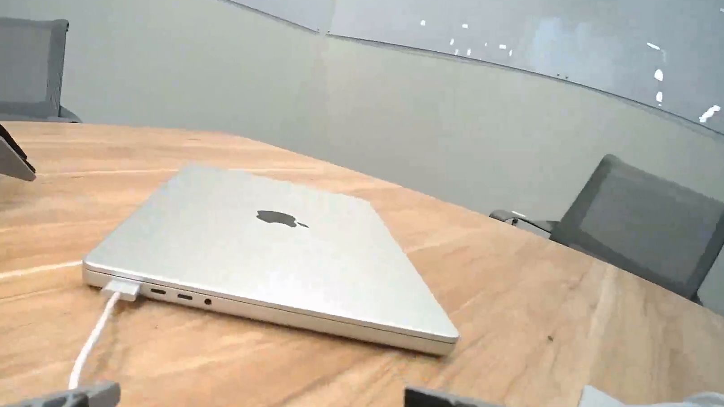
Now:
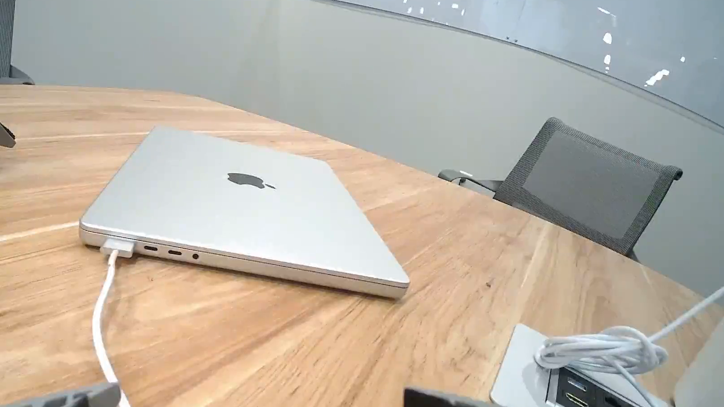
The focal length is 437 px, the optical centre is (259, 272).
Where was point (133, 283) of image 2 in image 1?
[133, 331]
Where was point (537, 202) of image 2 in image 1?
[595, 243]
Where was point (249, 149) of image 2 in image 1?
[283, 186]
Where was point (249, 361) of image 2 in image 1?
out of view
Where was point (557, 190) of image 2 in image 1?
[617, 231]
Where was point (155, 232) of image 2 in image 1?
[166, 274]
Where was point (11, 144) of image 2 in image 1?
[30, 177]
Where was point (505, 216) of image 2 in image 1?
[566, 259]
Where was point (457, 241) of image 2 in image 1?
[513, 287]
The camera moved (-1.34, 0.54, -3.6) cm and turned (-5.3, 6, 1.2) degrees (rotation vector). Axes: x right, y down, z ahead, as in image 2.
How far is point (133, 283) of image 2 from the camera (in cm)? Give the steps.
Match in image 1: (133, 331)
Lens distortion: small
Without the rotation = (133, 331) rotated by (5.3, -6, -1.2) degrees = (84, 295)
Shift in x = 84 − 133 = -49 px
Pixels from centre = 84 − 259 = -175 px
Depth = (focal length × move right − pixels from centre × move ahead) ÷ shift = (437 × (-1.34) − (-175) × (-3.6)) ÷ (-49) = (-585.58 − 630) ÷ (-49) = -1215.58 ÷ (-49) = 24.8 cm
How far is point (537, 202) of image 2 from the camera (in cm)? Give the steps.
Match in image 1: (595, 243)
Lens distortion: too large to triangulate
Estimated depth ≈ 128.8 cm
